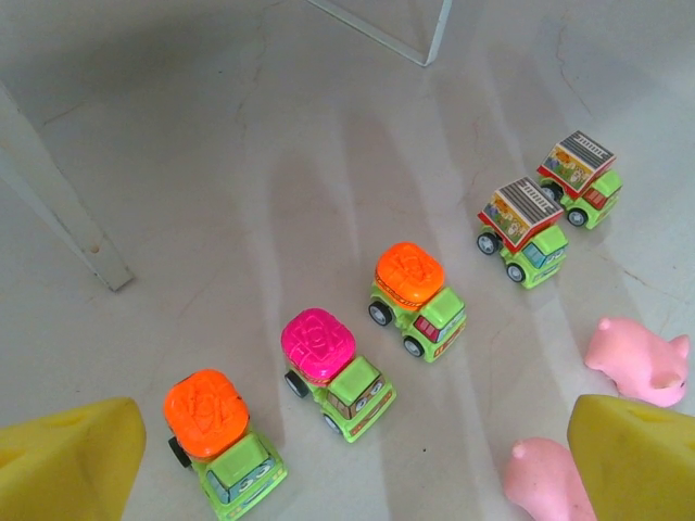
### Before the grasp: does the orange-topped car seen at column 411, row 293 fit within a 7 cm grip aperture? Yes or no?
yes

### Before I go further, how long is the orange-topped car seen at column 411, row 293 (cm)? Roughly is fine.
5

### Work out how far the white bar seen at column 39, row 181 is from the orange-topped car seen at column 411, row 293. Use cm. Roughly is fine.
15

### Give me the range from the camera to the white bar seen at column 39, row 181. Use cm. Roughly is fine.
15

